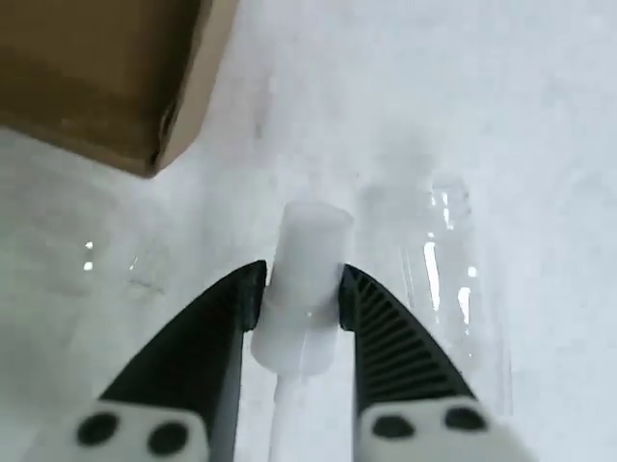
> Answer this for the image: the spot at (82, 307) closer to the camera than the spot at (447, 66)? Yes or no?
no
> What depth does the camera see the spot at (372, 243) at? A rough figure will do.
approximately 175 mm
> What's the camera's distance to the spot at (462, 401)? A rough figure will do.
approximately 83 mm
